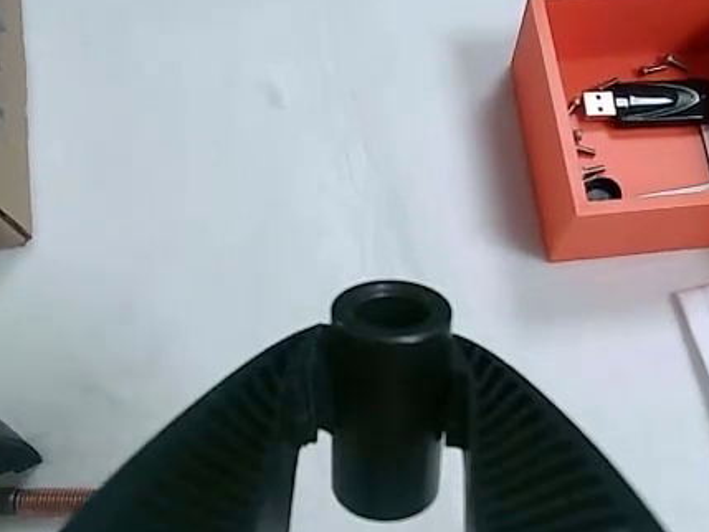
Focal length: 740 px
### Range to pixel x=526, y=75?
Roughly 31 cm.

### Estimate how far from the lens the orange box at x=663, y=205 is.
26 cm.

### Which one's further back, pixel x=389, y=351 or pixel x=228, y=129?
Farther: pixel x=228, y=129

### Pick the nearer of pixel x=33, y=57 and the black sleeve at x=389, y=395.
That would be the black sleeve at x=389, y=395.

### How far apart, point to point, are the USB stick at x=651, y=103 and the orange box at x=663, y=205?
~8 cm

### What depth does the camera see pixel x=415, y=463 at?
About 13 cm from the camera.

### If I'm looking through this camera, how far away is the USB stick at x=651, y=103?
31 cm.

### Can you tell how far pixel x=90, y=129 is from the camera?
About 34 cm from the camera.

